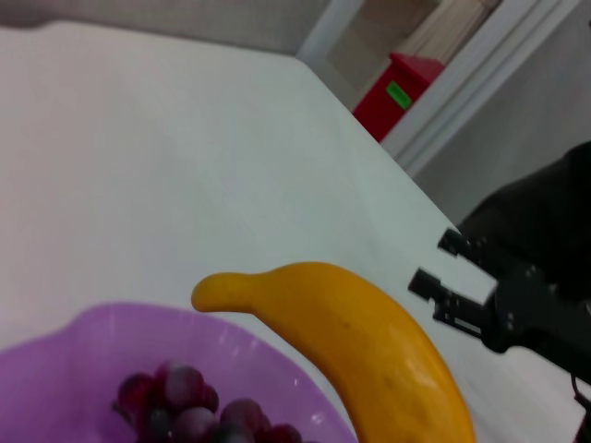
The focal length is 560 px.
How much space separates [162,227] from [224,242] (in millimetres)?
49

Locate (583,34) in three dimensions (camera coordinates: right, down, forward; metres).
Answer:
(0.763, -0.493, 1.474)

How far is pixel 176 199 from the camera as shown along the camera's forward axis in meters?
0.42

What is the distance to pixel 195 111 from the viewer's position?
0.52 meters

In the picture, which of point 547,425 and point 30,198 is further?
point 547,425

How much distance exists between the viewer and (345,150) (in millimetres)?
643

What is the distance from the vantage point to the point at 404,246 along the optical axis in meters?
0.57

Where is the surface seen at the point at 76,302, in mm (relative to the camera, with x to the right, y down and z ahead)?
(-116, 43, 309)

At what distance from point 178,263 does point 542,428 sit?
13.63 inches

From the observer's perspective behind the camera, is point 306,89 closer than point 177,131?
No

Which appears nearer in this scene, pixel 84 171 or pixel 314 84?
pixel 84 171

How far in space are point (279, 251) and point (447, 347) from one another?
0.17 metres

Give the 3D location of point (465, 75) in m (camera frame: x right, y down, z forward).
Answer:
(0.511, -0.432, 1.641)

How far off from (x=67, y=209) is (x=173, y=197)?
0.273ft

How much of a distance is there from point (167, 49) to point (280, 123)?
0.443 feet

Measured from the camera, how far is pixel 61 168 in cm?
37.0

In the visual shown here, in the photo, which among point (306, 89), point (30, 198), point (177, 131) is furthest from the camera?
point (306, 89)

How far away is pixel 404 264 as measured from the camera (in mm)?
541

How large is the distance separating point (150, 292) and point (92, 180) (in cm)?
9.3

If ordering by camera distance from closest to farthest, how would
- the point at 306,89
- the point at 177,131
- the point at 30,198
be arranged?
the point at 30,198 → the point at 177,131 → the point at 306,89

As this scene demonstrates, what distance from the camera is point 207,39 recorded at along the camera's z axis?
64.6cm

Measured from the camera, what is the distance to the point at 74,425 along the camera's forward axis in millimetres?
255

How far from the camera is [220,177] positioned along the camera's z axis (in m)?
0.47
